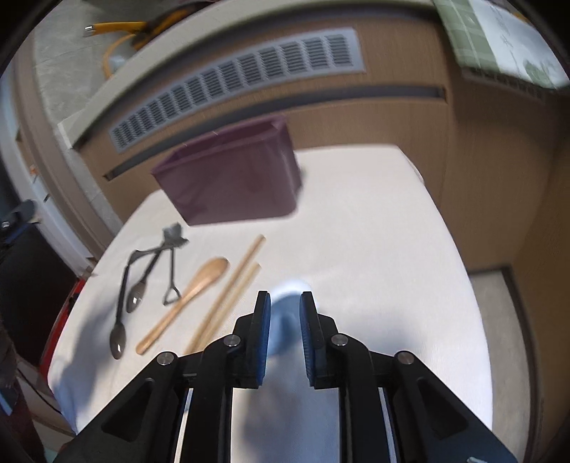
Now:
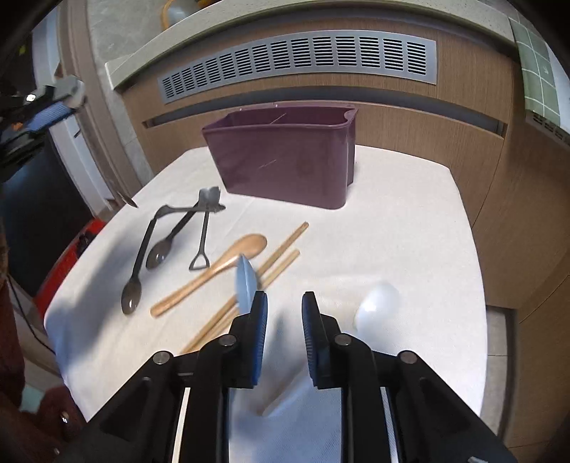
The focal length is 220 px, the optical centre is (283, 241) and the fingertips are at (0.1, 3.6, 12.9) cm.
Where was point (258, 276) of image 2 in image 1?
[224, 297]
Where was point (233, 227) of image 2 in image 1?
[197, 257]
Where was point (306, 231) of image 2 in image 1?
[264, 244]
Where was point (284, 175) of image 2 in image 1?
[232, 196]
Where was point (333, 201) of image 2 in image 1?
[284, 208]
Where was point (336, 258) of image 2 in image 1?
[296, 262]
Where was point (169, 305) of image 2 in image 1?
[150, 341]
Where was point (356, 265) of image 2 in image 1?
[317, 264]
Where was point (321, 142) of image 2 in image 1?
[262, 157]
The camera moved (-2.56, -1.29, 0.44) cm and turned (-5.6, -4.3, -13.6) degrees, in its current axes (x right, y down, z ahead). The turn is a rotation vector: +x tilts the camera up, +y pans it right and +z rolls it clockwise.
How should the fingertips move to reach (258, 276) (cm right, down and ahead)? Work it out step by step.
In image 1: (224, 297)
Lens distortion: too large to triangulate
Depth by eye: about 20.4 cm
Right of the camera = (x - centre x) * depth / focal length = (258 - 283) * 20.4 / 220 = -2.3 cm
Down from the camera = (y - centre y) * depth / focal length = (276 - 241) * 20.4 / 220 = 3.2 cm
Offset = (right, down, depth) - fingertips = (-2.3, 3.2, 20.4) - (0.1, 3.6, 12.9) = (-2.4, -0.4, 7.5) cm
Is that point where the fingertips would close? no
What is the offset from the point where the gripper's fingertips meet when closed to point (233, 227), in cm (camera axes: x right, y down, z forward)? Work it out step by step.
In image 1: (197, 257)
Lens distortion: too large to triangulate
Depth by eye: about 25.9 cm
Right of the camera = (x - centre x) * depth / focal length = (233 - 283) * 25.9 / 220 = -5.9 cm
Down from the camera = (y - centre y) * depth / focal length = (227 - 241) * 25.9 / 220 = -1.6 cm
Offset = (right, down, depth) - fingertips = (-5.9, -1.6, 25.9) - (0.1, 3.6, 12.9) = (-6.0, -5.2, 13.0) cm
Is that point where the fingertips would close? no
